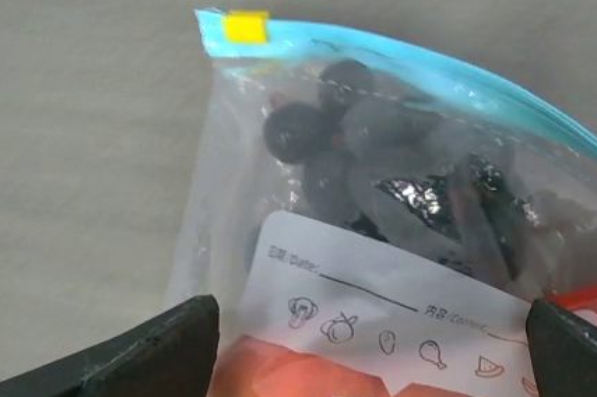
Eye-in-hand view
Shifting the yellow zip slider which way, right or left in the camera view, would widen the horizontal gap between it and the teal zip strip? left
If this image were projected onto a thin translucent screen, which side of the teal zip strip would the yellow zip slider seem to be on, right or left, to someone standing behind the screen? right
